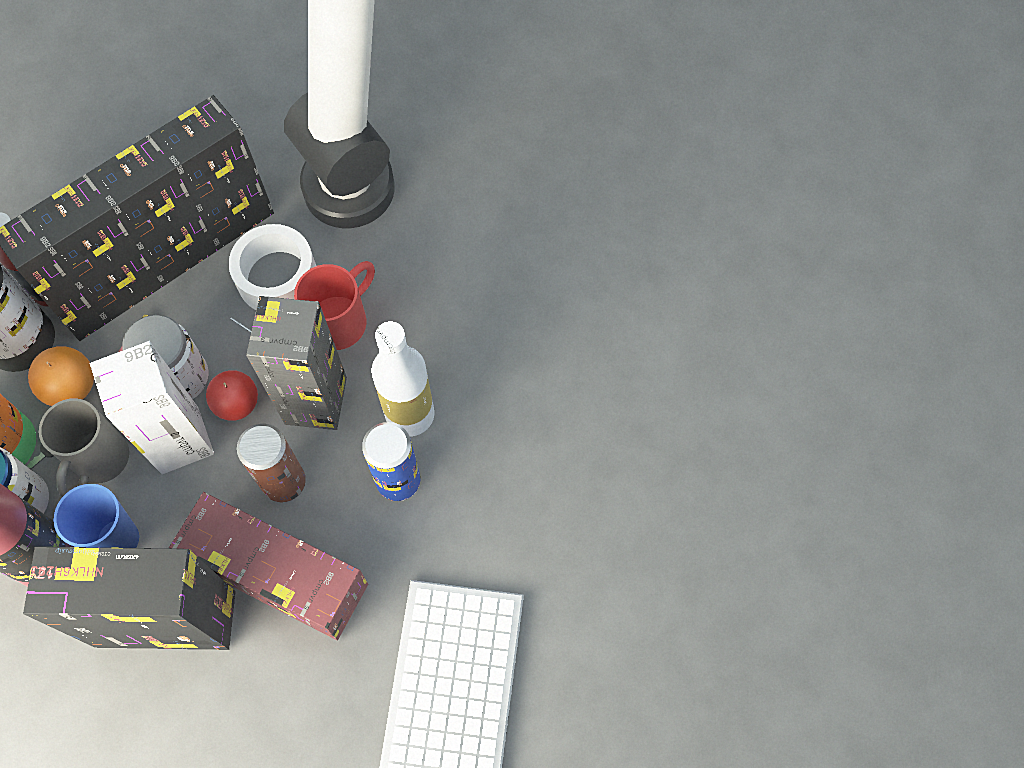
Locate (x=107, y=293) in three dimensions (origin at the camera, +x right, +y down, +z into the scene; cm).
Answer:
(-49.2, -11.0, 139.6)

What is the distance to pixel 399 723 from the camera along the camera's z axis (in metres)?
1.243

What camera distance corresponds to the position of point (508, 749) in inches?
49.17

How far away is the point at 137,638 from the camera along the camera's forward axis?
1.228m

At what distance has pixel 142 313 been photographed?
1449 millimetres

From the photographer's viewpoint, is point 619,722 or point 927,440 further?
point 927,440

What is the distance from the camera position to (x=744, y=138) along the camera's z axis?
1541 mm

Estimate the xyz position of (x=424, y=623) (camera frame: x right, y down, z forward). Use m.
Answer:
(-0.098, 0.268, 1.284)

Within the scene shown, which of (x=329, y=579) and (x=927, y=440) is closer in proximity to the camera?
(x=329, y=579)

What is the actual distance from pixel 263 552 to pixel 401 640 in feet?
0.597

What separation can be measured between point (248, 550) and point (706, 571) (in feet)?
1.698

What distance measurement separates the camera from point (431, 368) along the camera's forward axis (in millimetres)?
1418

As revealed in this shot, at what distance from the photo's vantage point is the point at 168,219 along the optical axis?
1.364m

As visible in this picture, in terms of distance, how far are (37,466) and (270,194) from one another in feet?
1.479

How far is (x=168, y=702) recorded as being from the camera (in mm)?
1270

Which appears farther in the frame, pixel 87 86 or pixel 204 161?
pixel 87 86

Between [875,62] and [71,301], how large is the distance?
3.625ft
